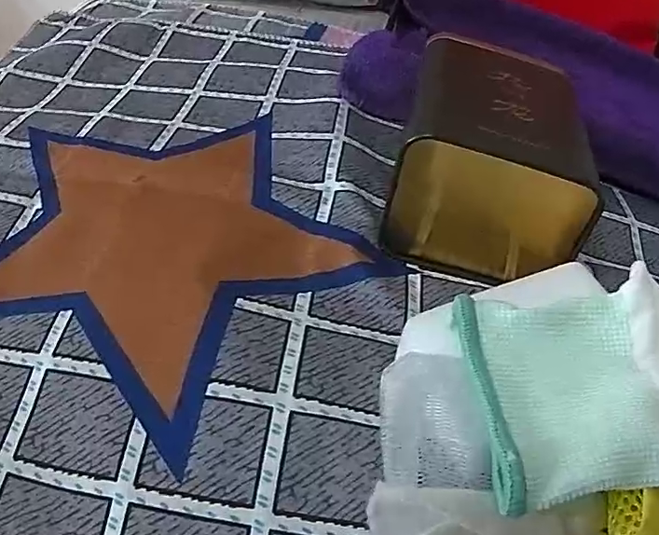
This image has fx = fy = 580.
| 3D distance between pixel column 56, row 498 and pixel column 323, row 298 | 120 millimeters |
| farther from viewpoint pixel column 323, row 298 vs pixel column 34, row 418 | pixel column 323, row 298 |
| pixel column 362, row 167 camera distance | 278 millimeters |
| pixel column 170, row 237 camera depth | 228 millimeters |
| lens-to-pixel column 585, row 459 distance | 129 millimeters |
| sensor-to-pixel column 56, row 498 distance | 148 millimeters |
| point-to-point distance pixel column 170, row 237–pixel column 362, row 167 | 101 millimeters |
